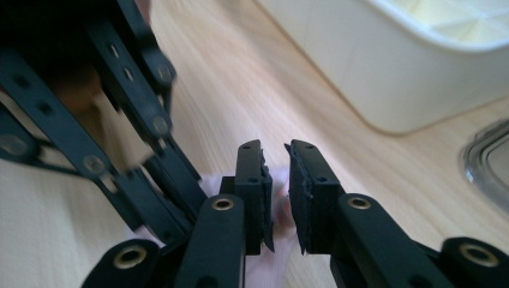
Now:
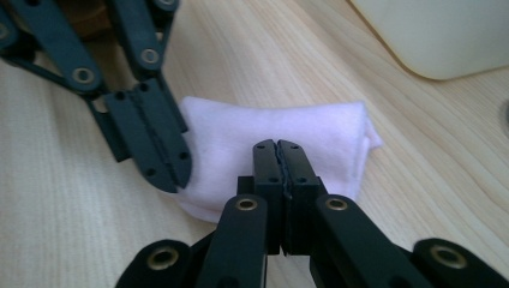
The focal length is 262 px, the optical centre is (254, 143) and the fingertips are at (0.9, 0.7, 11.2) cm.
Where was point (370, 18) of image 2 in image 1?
[332, 81]
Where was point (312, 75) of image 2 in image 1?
[282, 140]
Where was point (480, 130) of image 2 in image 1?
[442, 178]
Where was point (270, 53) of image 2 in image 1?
[242, 122]
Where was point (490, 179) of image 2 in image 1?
[454, 228]
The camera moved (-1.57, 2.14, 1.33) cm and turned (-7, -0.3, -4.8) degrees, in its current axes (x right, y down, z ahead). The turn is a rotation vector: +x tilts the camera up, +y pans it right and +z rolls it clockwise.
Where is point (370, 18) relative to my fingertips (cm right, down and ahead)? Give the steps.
Same point in image 1: (332, 81)
Lens distortion: small
With the camera's turn undone = (332, 81) rotated by (7, 0.3, 4.8) degrees = (343, 53)
Shift in y = 53 − 18 = 35 px
Pixels from centre = 53 − 143 = -90 px
Depth = (focal length × move down − pixels from centre × move ahead) / shift = (262 × 2.14 − (-90) × 1.33) / 35 = (560.68 − (-119.7)) / 35 = 680.38 / 35 = 19.4 cm
Right of the camera = (x − centre x) × depth / focal length = (370 − 254) × 19.4 / 262 = 8.6 cm
Down from the camera = (y − centre y) × depth / focal length = (18 − 143) × 19.4 / 262 = -9.3 cm
From the fingertips = (right, down, depth) − fingertips = (8.6, -9.3, 19.4) − (0.9, 0.7, 11.2) = (7.7, -10.0, 8.2) cm
Between the fingers? no
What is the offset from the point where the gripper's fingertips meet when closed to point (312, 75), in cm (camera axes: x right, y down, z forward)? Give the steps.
Same point in image 1: (282, 140)
Lens distortion: small
With the camera's turn undone = (282, 140) rotated by (7, 0.3, 4.8) degrees = (285, 110)
Shift in y = 110 − 75 = 35 px
Pixels from centre = 110 − 143 = -33 px
Depth = (focal length × move down − pixels from centre × move ahead) / shift = (262 × 2.14 − (-33) × 1.33) / 35 = (560.68 − (-43.89)) / 35 = 604.57 / 35 = 17.3 cm
Right of the camera = (x − centre x) × depth / focal length = (312 − 254) × 17.3 / 262 = 3.8 cm
Down from the camera = (y − centre y) × depth / focal length = (75 − 143) × 17.3 / 262 = -4.5 cm
From the fingertips = (right, down, depth) − fingertips = (3.8, -4.5, 17.3) − (0.9, 0.7, 11.2) = (2.9, -5.2, 6.1) cm
Between the fingers? no
